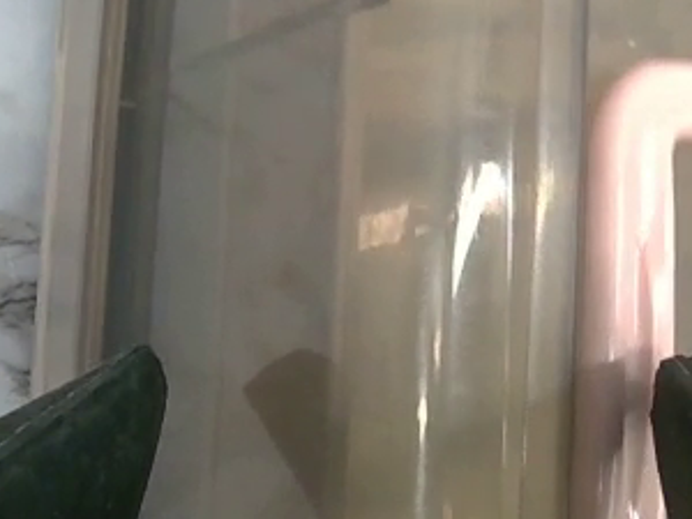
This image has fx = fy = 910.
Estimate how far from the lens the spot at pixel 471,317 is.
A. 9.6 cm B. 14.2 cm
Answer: B
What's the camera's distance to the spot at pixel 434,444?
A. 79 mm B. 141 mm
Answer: B
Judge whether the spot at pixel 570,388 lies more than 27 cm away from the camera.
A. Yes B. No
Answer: B
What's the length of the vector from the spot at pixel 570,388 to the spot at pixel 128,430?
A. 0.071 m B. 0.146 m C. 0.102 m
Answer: A
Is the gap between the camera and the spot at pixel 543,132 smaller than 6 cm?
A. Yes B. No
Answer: B
